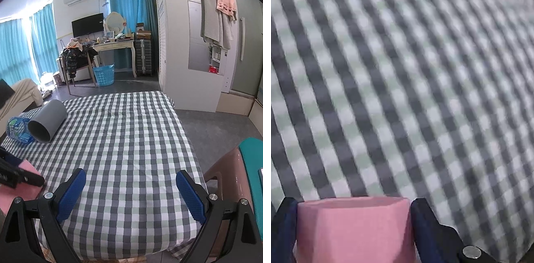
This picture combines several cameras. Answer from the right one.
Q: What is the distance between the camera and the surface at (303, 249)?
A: I'd say 9.2 cm.
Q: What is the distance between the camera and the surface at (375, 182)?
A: I'd say 15.1 cm.
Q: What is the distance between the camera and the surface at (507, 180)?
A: I'd say 18.1 cm.
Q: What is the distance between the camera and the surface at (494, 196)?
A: I'd say 17.5 cm.
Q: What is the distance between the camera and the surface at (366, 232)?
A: I'd say 9.3 cm.
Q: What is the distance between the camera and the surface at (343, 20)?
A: I'd say 16.4 cm.
